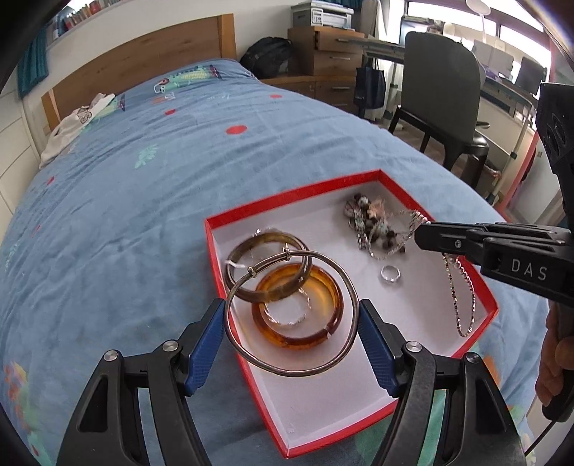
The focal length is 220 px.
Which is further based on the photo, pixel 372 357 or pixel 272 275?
pixel 272 275

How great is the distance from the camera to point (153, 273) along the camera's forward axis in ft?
0.62

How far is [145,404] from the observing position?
11.7 cm

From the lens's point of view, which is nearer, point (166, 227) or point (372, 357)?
point (372, 357)

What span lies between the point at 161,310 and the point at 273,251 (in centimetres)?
12.1

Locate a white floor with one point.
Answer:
(391, 322)

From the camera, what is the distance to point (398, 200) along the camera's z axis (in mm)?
223

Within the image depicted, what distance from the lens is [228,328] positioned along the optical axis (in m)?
0.10

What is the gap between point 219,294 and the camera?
0.499 feet

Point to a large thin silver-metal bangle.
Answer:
(291, 312)

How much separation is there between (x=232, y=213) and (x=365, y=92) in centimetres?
160.1

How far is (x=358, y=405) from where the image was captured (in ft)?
0.42

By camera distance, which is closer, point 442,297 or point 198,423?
point 198,423

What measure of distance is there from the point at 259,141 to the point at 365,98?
4.621 feet

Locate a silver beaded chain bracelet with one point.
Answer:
(461,298)

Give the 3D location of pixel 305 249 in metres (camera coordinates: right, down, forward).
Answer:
(0.013, 0.005, 0.201)

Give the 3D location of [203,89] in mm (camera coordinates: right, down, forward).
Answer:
(-394, -696, 752)

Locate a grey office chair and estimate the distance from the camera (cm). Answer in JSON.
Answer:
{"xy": [441, 97], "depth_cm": 59.6}

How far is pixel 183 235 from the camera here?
0.22 metres

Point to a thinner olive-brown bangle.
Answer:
(267,267)

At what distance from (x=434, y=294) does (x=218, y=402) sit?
21.2 cm

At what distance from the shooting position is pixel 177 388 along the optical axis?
0.05 meters

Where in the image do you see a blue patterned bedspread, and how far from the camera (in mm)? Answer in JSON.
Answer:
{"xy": [126, 215], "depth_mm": 246}
